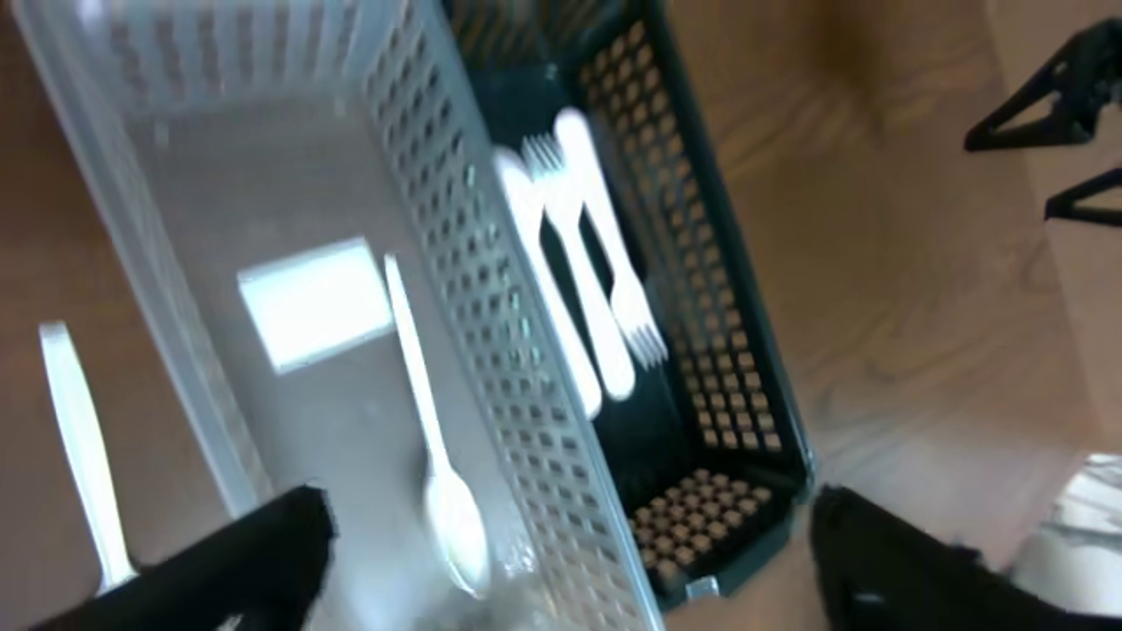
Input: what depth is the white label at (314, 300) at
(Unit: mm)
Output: 269
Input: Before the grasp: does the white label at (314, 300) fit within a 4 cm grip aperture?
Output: No
